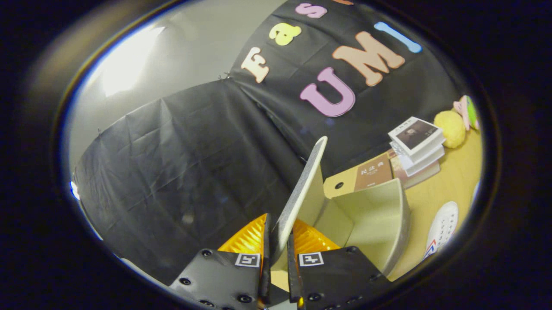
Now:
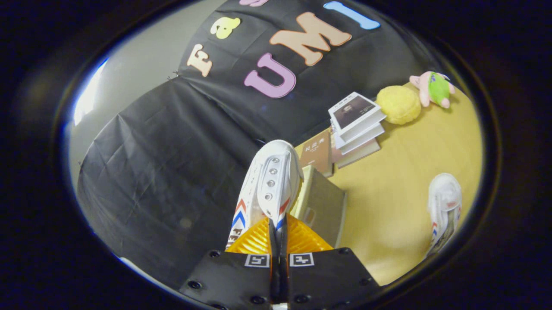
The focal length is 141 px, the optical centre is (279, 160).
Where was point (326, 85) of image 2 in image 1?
[382, 109]
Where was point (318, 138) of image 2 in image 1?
[376, 162]
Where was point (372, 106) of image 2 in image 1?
[435, 128]
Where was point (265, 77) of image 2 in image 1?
[324, 93]
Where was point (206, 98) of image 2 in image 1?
[256, 105]
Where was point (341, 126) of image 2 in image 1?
[410, 147]
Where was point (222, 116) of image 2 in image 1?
[271, 126]
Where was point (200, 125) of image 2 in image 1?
[247, 131]
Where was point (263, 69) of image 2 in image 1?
[322, 84]
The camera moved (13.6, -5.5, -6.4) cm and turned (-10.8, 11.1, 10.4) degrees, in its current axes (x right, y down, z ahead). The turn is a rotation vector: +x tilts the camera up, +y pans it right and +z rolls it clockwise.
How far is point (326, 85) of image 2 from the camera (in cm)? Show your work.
Same point in image 1: (382, 109)
Lens distortion: too large to triangulate
Depth by eye: about 71.0 cm
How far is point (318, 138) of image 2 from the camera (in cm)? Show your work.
Same point in image 1: (376, 162)
Lens distortion: too large to triangulate
Depth by eye: about 66.5 cm
